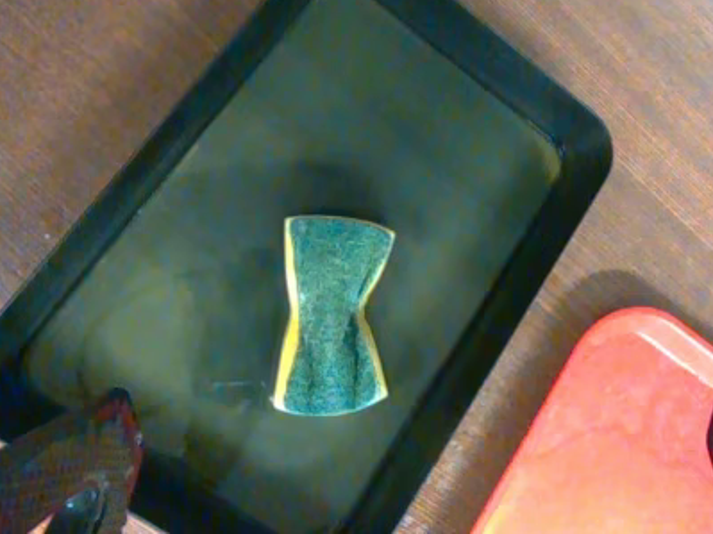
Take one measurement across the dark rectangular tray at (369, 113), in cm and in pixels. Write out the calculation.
Real size ~ 28.2 cm
Opposite edges: (135, 494), (505, 45)
Size in the image = sqrt((505 - 135)**2 + (494 - 45)**2) = 582 px
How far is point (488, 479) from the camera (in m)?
0.318
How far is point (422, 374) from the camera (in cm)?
31.0
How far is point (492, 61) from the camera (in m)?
0.318
